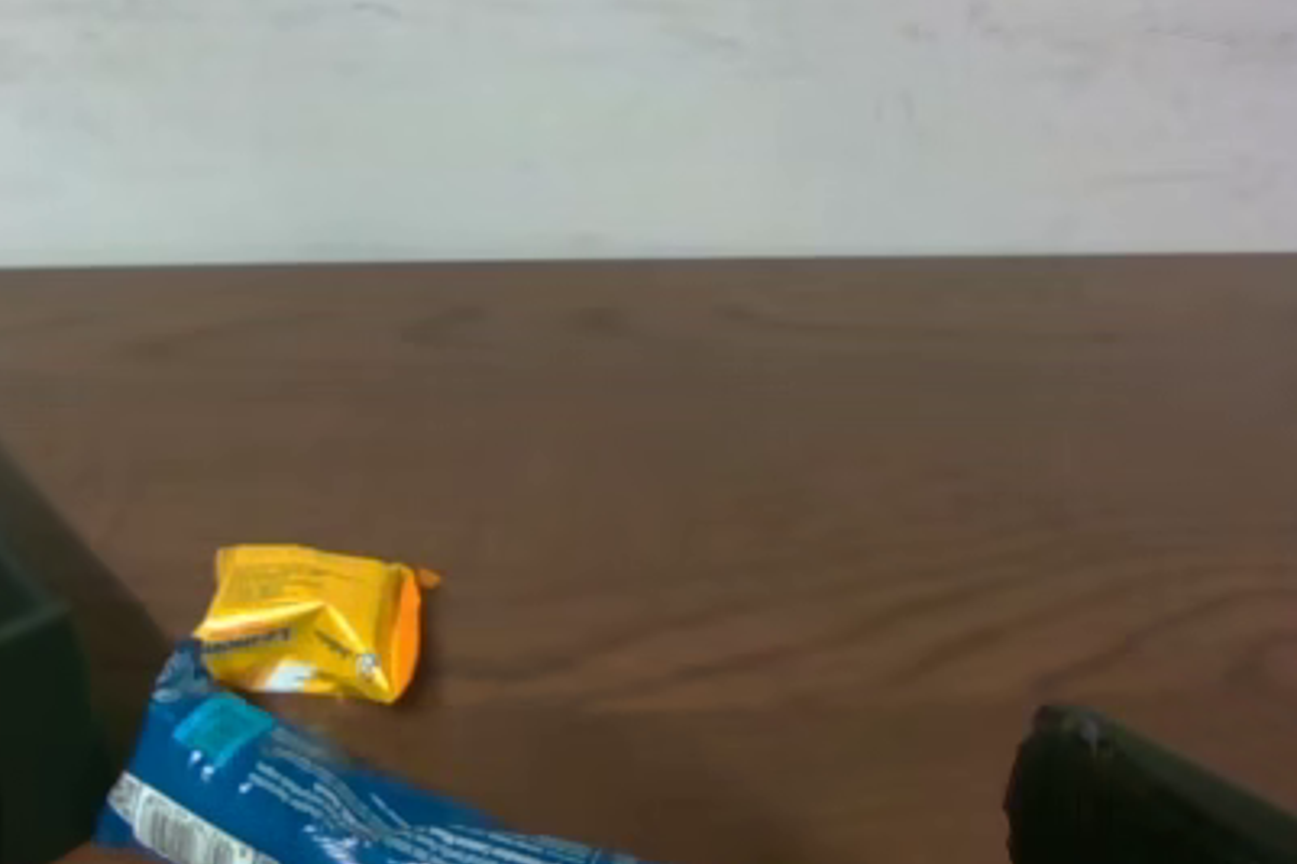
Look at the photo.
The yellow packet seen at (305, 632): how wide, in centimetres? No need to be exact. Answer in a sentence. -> To grasp the yellow packet seen at (305, 632), the gripper must open about 4 centimetres.
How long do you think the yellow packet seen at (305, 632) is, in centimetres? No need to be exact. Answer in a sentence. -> Taking its longest dimension, the yellow packet seen at (305, 632) measures about 6 centimetres.
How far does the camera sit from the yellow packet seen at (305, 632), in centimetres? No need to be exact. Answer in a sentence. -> Seen from the camera, the yellow packet seen at (305, 632) lies at a depth of 31 centimetres.
